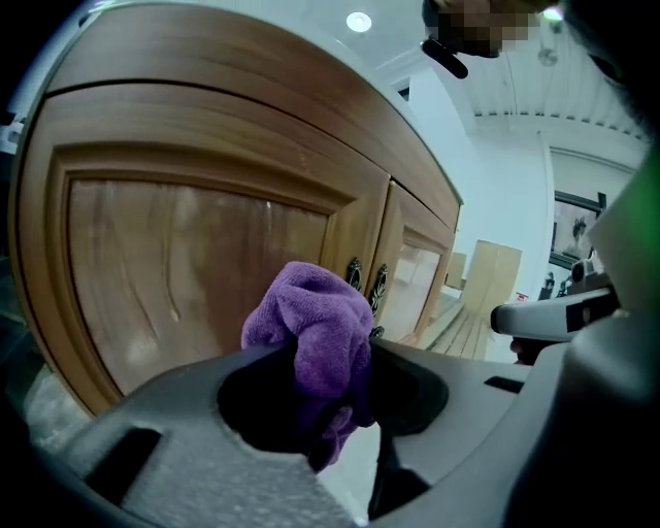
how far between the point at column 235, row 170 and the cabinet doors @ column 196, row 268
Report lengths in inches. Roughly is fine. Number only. 2
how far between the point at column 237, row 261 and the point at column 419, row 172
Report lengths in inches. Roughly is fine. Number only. 8
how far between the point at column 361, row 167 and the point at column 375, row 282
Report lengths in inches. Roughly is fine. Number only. 4
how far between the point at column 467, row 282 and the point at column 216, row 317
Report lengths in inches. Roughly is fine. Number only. 97
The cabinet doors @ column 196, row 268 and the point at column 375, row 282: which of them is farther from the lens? point at column 375, row 282
